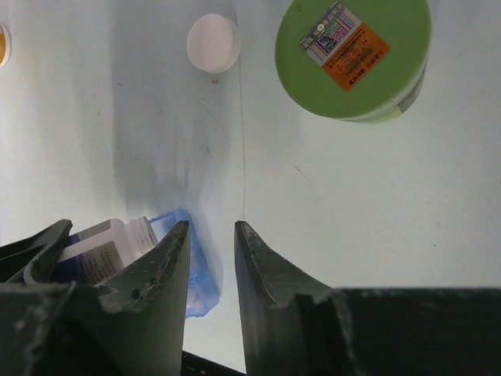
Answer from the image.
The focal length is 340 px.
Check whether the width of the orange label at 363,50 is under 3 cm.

Yep

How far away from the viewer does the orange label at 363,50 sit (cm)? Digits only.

11

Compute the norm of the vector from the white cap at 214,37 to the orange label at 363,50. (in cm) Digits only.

16

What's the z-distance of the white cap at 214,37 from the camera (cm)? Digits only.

24

